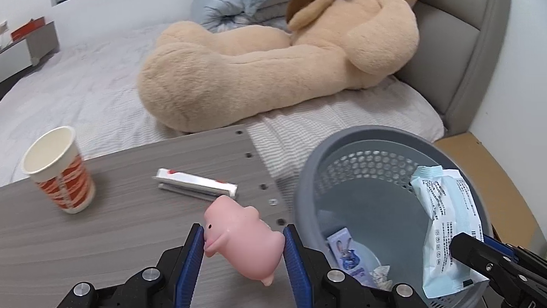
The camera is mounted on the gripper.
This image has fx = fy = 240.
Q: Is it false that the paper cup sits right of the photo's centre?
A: yes
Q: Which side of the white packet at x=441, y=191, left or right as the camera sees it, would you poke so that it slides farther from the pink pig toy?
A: left
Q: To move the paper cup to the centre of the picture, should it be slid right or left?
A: right
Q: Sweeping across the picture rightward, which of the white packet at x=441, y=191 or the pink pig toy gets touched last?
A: the white packet
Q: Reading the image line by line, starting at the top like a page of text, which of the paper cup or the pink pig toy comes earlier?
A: the paper cup
